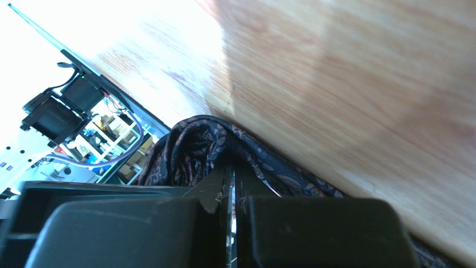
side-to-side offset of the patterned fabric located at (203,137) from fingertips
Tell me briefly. 0.7 inches to the left.
